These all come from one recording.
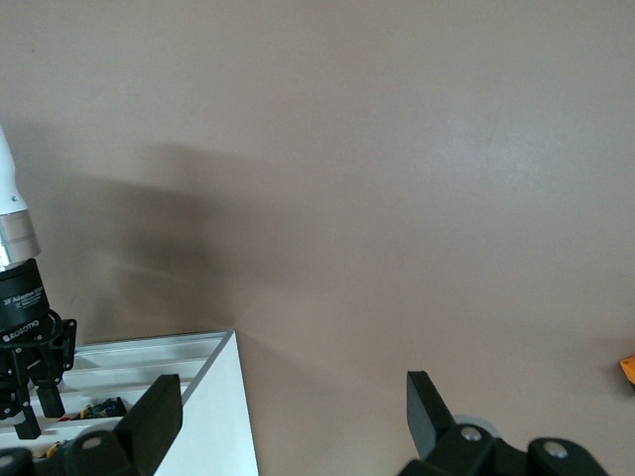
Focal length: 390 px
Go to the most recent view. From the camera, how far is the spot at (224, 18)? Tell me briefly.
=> I'd estimate 524 mm.
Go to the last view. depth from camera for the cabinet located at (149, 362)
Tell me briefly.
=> I'd say 589 mm.
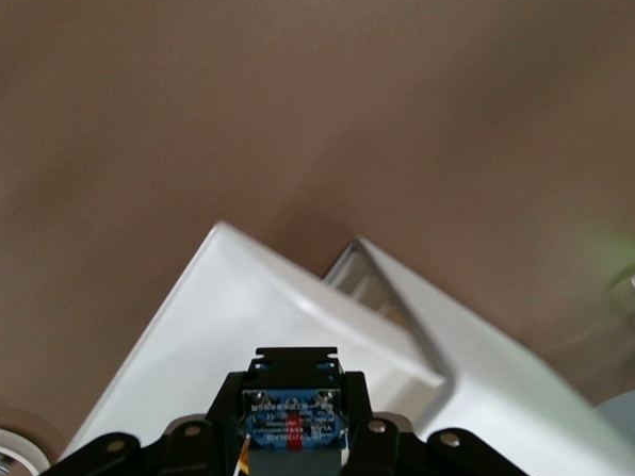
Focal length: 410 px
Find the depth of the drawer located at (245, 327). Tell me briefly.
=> That's 271 mm.
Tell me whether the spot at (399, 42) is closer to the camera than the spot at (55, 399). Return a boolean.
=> true
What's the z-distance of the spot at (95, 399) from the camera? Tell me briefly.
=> About 535 mm from the camera.
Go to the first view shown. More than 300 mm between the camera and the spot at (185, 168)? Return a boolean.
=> true
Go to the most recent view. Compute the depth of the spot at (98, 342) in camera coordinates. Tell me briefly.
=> The spot at (98, 342) sits about 508 mm away.
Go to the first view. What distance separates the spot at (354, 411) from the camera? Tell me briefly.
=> The spot at (354, 411) sits about 621 mm away.
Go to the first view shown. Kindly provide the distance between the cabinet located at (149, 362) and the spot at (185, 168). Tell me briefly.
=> Around 303 mm.
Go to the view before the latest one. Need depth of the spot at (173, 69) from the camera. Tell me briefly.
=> It's 542 mm away.
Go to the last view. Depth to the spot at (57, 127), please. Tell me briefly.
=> It's about 418 mm away.
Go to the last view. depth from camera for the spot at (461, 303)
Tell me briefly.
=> I'd estimate 566 mm.
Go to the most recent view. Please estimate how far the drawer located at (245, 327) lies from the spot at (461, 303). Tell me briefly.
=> About 387 mm, straight-line.
